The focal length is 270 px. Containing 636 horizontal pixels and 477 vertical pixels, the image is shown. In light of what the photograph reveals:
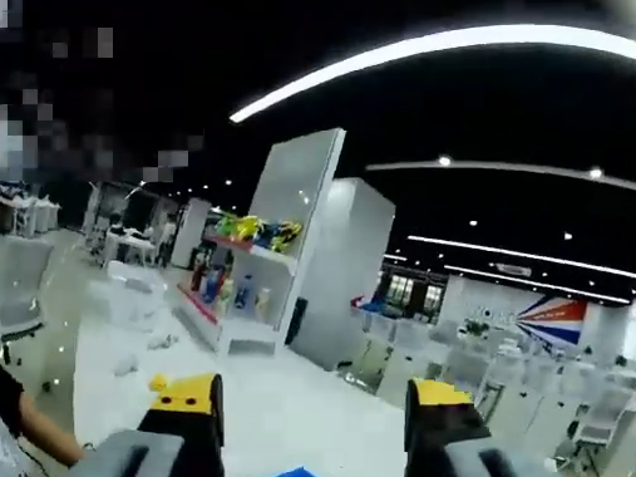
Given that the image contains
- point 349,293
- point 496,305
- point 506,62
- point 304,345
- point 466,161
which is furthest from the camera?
point 496,305

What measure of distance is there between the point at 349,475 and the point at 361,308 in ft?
7.93

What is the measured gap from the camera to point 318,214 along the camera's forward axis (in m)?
1.46

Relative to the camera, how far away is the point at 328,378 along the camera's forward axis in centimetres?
120.1

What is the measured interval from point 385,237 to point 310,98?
7.499 feet

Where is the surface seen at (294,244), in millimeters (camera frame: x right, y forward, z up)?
(-128, 1423, -30)

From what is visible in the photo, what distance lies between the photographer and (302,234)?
1423 millimetres

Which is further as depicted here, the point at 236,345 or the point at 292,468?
the point at 236,345

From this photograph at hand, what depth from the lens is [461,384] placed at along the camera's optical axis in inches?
72.23

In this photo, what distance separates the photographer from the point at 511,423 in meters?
1.35

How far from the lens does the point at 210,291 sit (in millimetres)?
1337

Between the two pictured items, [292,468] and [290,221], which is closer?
[292,468]

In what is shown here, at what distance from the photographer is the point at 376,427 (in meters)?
0.78

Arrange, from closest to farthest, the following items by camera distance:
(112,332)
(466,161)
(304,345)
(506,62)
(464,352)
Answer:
(112,332) → (506,62) → (464,352) → (466,161) → (304,345)

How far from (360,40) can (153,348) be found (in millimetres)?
2338

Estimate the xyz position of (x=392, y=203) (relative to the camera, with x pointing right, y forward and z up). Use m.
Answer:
(1.149, 3.992, 0.543)

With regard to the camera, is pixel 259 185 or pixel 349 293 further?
pixel 349 293

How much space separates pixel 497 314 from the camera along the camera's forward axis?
21.009ft

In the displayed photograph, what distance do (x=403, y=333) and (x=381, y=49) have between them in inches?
98.86

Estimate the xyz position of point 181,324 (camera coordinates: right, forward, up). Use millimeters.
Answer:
(-780, 1307, -481)

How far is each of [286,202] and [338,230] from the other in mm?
1660

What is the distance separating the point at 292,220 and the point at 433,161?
202.6 cm

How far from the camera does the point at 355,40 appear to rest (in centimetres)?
161.8
